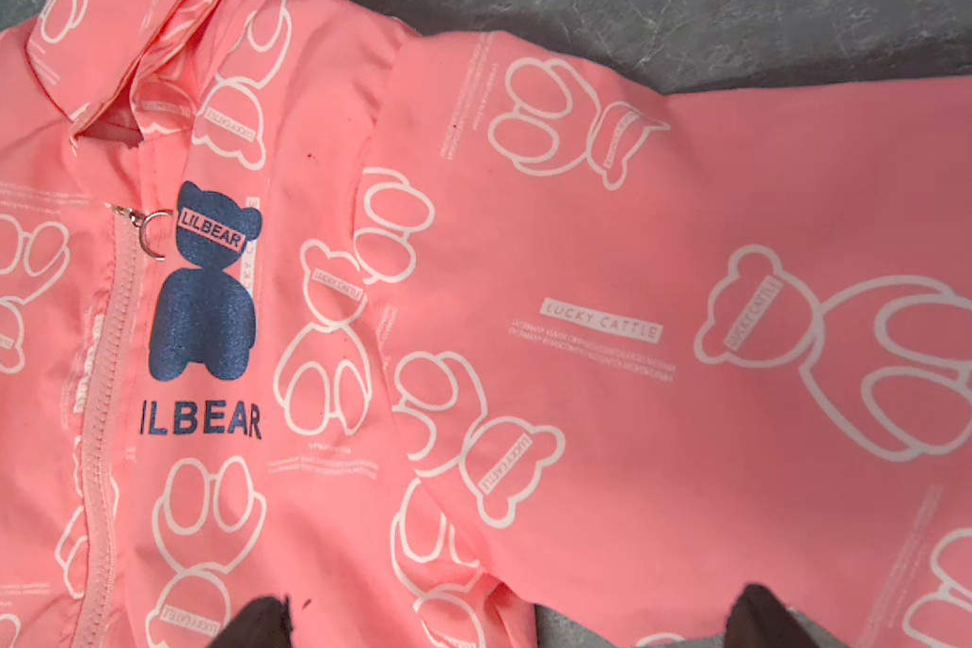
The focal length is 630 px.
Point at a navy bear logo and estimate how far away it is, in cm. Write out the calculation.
Pixel: (202, 330)
Edges: (199, 362), (226, 197)
Apparent size = √((226 - 199)² + (362 - 197)²) = 167 px
Physical size ≈ 6.2 cm
Depth = focal length × physical size / apparent size = 630 × 6.2 / 167 = 23.4 cm
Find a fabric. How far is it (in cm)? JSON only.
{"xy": [572, 341], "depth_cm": 20.6}
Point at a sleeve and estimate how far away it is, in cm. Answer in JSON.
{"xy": [948, 369], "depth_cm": 15.4}
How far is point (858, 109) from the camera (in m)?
0.190
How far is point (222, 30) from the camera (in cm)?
27.9
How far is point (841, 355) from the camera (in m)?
0.164
